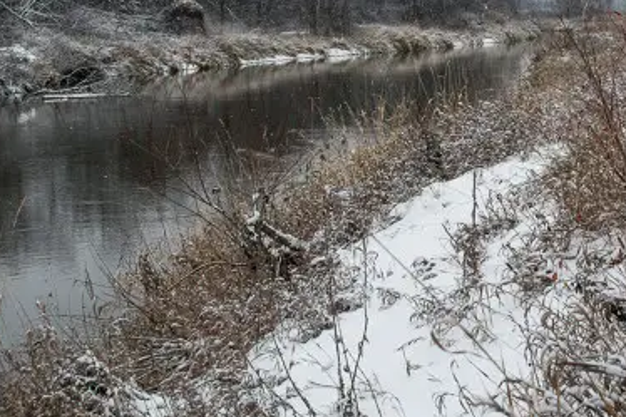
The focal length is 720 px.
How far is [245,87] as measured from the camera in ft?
76.1

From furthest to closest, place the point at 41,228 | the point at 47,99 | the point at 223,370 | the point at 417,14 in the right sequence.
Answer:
1. the point at 417,14
2. the point at 47,99
3. the point at 41,228
4. the point at 223,370

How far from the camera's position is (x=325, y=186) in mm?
7807

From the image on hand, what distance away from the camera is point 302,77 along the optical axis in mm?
25865

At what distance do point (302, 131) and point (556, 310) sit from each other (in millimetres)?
9114

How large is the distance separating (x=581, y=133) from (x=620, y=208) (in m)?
2.46

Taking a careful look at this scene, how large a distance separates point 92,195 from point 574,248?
7.95 m

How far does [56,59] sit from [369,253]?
79.5 feet

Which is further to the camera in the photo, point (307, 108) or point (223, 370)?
point (307, 108)

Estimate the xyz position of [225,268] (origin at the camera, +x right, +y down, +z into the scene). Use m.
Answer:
(-0.66, 0.46, 6.10)

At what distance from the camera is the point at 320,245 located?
19.6 feet

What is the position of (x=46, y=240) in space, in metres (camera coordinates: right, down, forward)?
(-2.85, 0.30, 8.73)

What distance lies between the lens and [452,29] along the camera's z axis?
183 feet

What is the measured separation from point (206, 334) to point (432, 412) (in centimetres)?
222

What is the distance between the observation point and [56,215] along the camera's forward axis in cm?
979

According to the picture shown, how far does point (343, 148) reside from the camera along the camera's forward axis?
9.88m

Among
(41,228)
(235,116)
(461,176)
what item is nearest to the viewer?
(461,176)

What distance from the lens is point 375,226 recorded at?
22.0 feet

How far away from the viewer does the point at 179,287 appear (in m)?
5.98

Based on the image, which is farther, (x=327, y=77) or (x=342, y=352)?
(x=327, y=77)

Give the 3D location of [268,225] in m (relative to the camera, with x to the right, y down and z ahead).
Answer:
(-0.32, 0.11, 5.83)

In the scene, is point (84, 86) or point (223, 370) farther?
point (84, 86)

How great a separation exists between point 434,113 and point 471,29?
162ft
